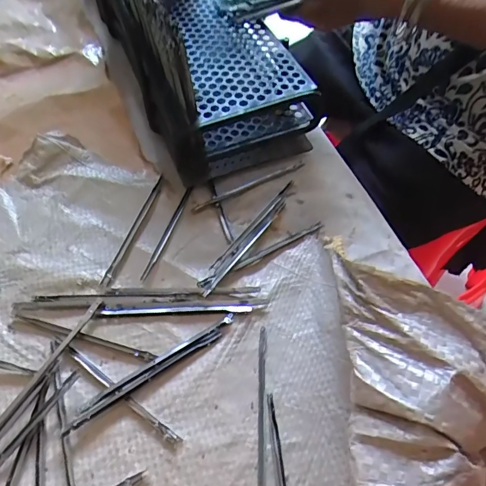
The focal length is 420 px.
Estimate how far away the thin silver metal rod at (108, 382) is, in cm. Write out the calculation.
Endpoints: (55, 340), (179, 442)
Actual span ≈ 11.8 cm
Span in the image = √((179 − 55)² + (442 − 340)²) = 161 px
Distance from the camera = focal length × actual span ÷ span in the image = 420 × 11.8 ÷ 161 = 30.8 cm
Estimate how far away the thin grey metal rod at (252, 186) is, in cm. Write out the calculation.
Endpoints: (191, 209), (304, 163)
Actual span ≈ 12.0 cm
Span in the image = √((304 − 191)² + (209 − 163)²) = 122 px
Distance from the camera = focal length × actual span ÷ span in the image = 420 × 12.0 ÷ 122 = 41.3 cm
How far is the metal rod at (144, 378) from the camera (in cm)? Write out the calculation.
Endpoints: (71, 423), (233, 320)
Actual span ≈ 14.4 cm
Span in the image = √((233 − 71)² + (423 − 320)²) = 192 px
Distance from the camera = focal length × actual span ÷ span in the image = 420 × 14.4 ÷ 192 = 31.5 cm
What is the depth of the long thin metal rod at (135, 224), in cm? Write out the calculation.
Endpoints: (163, 178), (102, 286)
Actual span ≈ 11.5 cm
Span in the image = √((163 − 102)² + (286 − 178)²) = 124 px
Distance from the camera = focal length × actual span ÷ span in the image = 420 × 11.5 ÷ 124 = 39.0 cm
